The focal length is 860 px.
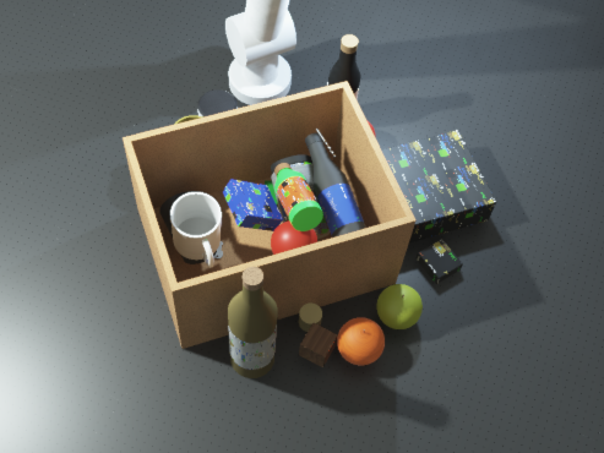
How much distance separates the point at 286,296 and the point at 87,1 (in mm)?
867

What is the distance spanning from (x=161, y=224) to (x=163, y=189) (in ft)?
0.229

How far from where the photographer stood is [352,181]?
1.602m

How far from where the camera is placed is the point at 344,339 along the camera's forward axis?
1.426 metres

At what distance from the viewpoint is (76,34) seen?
1.823 meters

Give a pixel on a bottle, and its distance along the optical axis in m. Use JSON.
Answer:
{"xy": [252, 327], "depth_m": 1.281}

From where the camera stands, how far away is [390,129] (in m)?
1.736

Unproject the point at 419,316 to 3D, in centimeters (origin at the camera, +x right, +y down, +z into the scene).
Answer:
(20.2, 15.5, 147.5)

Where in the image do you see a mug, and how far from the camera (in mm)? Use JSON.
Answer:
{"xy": [196, 220], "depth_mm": 1500}

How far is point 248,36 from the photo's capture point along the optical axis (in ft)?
5.252

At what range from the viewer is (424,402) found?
144.2cm

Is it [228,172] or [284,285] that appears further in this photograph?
[228,172]

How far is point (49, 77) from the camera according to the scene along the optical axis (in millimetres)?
1760

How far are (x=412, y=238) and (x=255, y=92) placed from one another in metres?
0.436

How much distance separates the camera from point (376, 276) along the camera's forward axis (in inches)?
58.92

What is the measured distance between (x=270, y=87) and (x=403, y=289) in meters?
0.524

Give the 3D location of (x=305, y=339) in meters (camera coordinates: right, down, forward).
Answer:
(0.006, 0.190, 1.438)
